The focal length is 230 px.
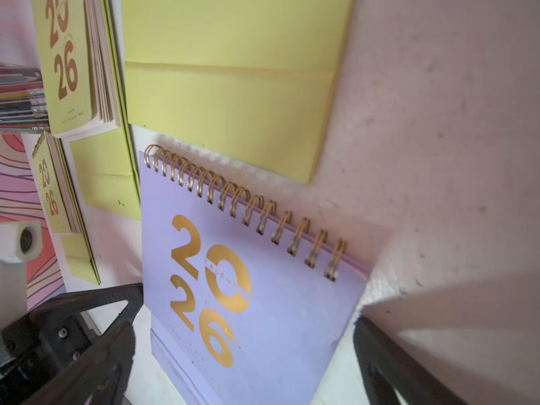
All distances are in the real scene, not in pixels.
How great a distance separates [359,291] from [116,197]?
0.729 feet

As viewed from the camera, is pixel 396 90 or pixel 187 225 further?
pixel 187 225

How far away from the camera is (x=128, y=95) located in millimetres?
160

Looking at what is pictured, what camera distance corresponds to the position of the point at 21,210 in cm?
47.9

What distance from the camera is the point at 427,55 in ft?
0.235

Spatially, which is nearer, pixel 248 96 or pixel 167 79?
pixel 248 96

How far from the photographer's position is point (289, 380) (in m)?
0.119

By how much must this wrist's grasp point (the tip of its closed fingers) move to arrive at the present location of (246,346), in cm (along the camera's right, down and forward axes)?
(-0.4, 2.8, 3.7)

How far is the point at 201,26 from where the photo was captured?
0.361 ft

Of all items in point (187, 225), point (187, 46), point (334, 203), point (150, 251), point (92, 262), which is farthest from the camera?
point (92, 262)

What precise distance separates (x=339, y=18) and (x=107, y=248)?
1.030ft

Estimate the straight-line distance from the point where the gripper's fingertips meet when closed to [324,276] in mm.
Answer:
39

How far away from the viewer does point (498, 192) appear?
0.071 m

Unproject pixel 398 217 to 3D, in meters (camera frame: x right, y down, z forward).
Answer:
(0.044, 0.005, 0.085)

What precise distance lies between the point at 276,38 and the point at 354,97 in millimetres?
39

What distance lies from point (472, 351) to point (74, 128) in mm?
300

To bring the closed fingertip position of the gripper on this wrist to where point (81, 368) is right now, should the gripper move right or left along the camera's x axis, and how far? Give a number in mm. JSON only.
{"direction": "left", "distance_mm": 48}

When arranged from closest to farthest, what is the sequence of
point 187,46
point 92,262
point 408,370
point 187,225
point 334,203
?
1. point 408,370
2. point 334,203
3. point 187,46
4. point 187,225
5. point 92,262

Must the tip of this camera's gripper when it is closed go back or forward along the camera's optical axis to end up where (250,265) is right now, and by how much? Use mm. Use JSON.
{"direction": "forward", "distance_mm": 23}

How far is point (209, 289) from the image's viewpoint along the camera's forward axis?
0.465 ft

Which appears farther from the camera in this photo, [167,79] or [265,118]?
[167,79]

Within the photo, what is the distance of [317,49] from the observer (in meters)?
0.084

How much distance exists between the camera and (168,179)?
141mm

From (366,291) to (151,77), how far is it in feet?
0.549

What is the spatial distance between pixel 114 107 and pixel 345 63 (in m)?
0.169

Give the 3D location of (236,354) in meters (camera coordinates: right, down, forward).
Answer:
(-0.022, 0.088, 0.139)

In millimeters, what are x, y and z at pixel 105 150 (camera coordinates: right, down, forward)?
(-155, -46, 197)
